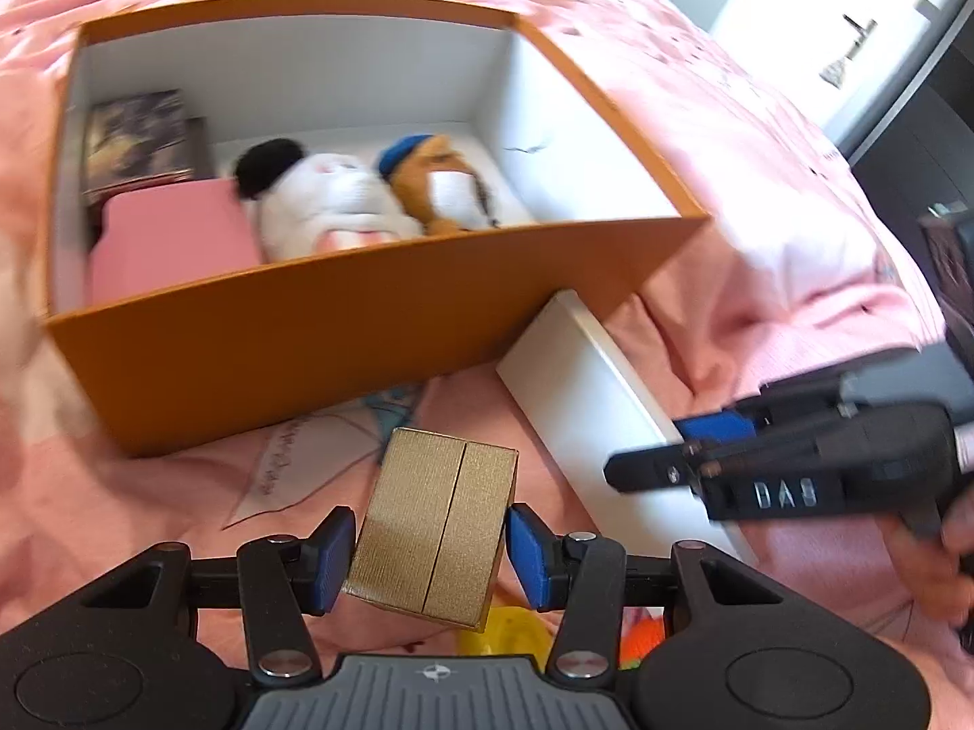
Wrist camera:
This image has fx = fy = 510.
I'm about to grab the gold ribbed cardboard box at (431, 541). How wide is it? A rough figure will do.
4 cm
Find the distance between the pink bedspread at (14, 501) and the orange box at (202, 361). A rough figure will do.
9 cm
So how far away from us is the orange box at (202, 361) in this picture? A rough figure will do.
15 cm
